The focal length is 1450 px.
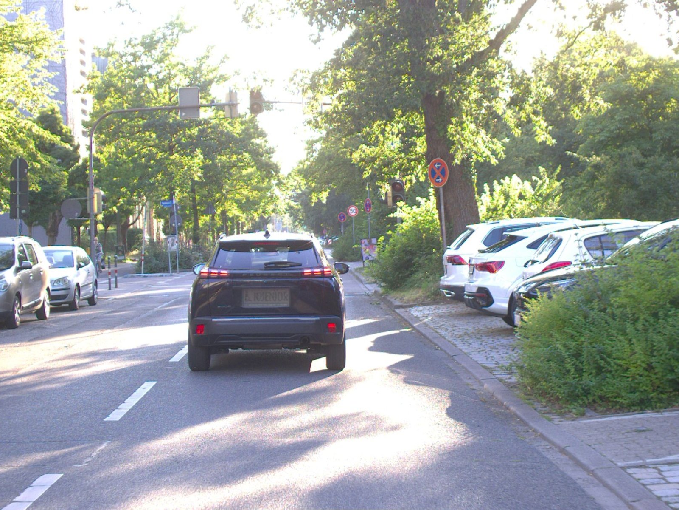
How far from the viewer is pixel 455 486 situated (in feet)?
29.0

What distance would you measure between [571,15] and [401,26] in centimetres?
322

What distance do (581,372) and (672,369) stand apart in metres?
0.94

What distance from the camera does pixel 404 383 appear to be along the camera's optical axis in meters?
15.1

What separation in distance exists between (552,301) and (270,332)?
9.74 ft

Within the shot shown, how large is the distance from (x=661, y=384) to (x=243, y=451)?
411 centimetres

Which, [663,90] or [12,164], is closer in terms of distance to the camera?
[12,164]

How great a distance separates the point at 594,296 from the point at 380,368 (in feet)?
10.7

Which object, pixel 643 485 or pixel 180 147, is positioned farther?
pixel 180 147

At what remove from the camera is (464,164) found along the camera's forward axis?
30558 mm

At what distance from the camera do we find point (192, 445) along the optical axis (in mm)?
10641

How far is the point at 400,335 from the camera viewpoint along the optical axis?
72.3 feet

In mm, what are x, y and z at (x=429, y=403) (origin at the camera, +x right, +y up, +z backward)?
(824, -1351, -13360)

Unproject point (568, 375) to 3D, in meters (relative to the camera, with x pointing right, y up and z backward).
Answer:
(2.05, -1.07, -13.05)

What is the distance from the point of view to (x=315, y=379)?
50.4ft

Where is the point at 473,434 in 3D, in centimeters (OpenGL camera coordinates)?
(105, -139, -1135)

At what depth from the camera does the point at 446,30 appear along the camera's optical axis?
92.6 feet

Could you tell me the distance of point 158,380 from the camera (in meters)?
15.3

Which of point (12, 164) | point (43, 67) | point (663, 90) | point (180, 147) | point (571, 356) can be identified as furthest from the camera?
point (180, 147)

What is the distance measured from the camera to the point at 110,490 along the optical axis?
877 centimetres

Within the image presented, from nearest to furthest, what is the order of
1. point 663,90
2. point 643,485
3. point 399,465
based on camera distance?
point 643,485 → point 399,465 → point 663,90

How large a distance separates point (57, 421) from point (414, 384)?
4248 mm

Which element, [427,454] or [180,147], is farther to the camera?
[180,147]
